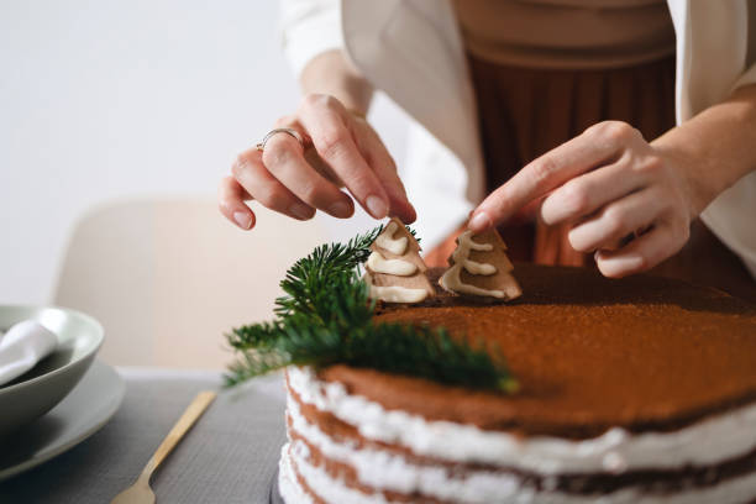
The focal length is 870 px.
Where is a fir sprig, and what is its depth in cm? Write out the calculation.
Pixel: (352, 329)
Edge pixels: (236, 329), (505, 366)
Span in the image = sqrt((505 - 236)^2 + (366 - 329)^2) = 272 px
True span: about 11.5 cm
Depth = focal length * true span / span in the image = 870 * 11.5 / 272 = 36.8 cm
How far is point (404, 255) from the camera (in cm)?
43.5
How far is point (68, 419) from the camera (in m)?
0.459
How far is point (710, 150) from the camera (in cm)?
47.2
